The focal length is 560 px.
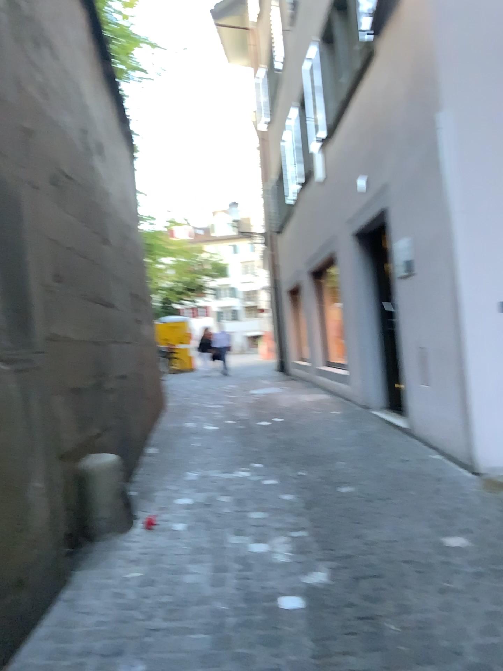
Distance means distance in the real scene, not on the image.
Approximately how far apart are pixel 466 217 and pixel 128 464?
2984 mm

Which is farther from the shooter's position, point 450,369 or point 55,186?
point 450,369

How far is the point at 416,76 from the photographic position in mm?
3982

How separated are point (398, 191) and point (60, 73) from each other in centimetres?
247

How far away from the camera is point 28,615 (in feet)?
7.50

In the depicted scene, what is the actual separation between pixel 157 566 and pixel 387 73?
3.65 metres

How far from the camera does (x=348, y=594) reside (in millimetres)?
2400

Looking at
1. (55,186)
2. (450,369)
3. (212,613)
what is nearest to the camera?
(212,613)

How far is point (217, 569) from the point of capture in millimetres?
2762

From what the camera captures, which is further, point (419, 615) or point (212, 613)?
point (212, 613)

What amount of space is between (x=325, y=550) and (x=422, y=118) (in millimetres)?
3030

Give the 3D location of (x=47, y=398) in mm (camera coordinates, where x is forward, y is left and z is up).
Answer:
(2490, 905, -313)

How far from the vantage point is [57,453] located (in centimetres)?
255

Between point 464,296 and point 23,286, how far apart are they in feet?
9.77

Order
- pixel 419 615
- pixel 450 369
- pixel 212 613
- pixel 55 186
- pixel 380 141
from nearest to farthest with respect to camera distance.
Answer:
1. pixel 419 615
2. pixel 212 613
3. pixel 55 186
4. pixel 450 369
5. pixel 380 141

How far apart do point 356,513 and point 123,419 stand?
175cm

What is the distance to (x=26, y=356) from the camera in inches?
91.2

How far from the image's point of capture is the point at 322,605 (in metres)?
2.33

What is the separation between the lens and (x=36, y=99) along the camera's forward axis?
3.07 m

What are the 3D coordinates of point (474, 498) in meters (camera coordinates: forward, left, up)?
(3.50, -1.40, -1.06)

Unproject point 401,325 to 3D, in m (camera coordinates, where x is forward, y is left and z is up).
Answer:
(4.17, -1.12, 0.02)

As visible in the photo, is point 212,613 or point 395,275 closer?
point 212,613

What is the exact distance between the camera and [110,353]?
3.84 m
